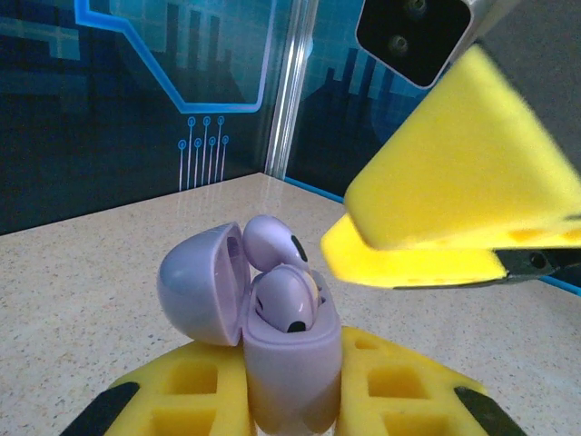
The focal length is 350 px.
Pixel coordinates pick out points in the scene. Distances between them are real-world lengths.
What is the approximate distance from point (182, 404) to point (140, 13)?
21.64 inches

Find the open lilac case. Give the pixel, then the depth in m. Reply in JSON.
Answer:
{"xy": [290, 377], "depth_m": 0.063}

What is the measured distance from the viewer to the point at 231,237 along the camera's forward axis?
8.5cm

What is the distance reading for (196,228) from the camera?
52.6cm

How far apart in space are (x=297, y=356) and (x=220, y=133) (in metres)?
0.662

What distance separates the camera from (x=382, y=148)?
0.242ft

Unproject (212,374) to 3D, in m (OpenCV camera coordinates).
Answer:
(-0.015, 0.031, 0.069)

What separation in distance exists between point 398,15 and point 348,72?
634 millimetres

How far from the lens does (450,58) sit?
0.135m

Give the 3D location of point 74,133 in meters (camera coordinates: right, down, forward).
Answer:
(-0.280, -0.110, 0.455)

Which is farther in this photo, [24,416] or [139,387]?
[24,416]

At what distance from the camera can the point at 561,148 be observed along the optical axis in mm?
56

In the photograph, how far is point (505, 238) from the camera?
0.069 m

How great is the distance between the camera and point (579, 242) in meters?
0.074

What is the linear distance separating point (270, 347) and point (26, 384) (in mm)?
291

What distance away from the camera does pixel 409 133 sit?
0.069 meters

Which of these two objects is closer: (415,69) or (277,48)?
(415,69)

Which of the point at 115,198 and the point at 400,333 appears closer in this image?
the point at 400,333
